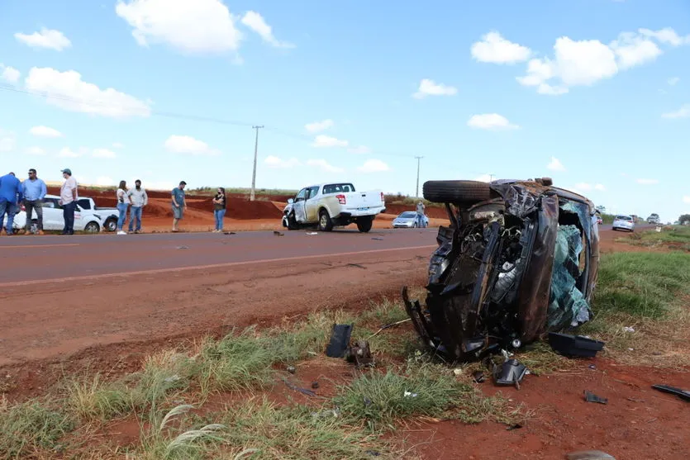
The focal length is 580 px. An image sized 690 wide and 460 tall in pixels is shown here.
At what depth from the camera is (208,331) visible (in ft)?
20.2

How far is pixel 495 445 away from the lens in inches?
144

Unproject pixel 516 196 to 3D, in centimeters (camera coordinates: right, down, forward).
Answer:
(169, -34, 575)

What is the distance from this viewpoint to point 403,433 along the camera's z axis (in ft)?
12.6

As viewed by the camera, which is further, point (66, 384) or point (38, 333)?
point (38, 333)

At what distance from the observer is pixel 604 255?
14062 mm

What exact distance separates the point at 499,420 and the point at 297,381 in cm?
166

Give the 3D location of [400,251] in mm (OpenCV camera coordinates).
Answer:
(1418, 550, 14883)

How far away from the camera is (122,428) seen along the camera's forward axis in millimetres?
3688

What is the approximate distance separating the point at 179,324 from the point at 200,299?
4.09ft

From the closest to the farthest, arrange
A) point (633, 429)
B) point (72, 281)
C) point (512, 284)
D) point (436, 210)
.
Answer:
1. point (633, 429)
2. point (512, 284)
3. point (72, 281)
4. point (436, 210)

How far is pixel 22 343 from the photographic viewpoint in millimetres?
5301

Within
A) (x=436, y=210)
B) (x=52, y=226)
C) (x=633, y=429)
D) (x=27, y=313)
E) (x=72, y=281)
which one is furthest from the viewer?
(x=436, y=210)

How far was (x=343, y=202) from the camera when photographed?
840 inches

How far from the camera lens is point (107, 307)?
6836 millimetres

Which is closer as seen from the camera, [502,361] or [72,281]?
[502,361]

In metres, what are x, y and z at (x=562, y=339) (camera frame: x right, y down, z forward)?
(2.08, 1.05, 5.57)

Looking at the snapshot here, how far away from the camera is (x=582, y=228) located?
6.48m

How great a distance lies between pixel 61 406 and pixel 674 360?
17.9ft

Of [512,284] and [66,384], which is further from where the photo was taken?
[512,284]

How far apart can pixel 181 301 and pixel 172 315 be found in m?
0.76

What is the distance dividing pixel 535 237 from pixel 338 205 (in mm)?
16297

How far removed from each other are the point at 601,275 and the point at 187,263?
7.27 metres
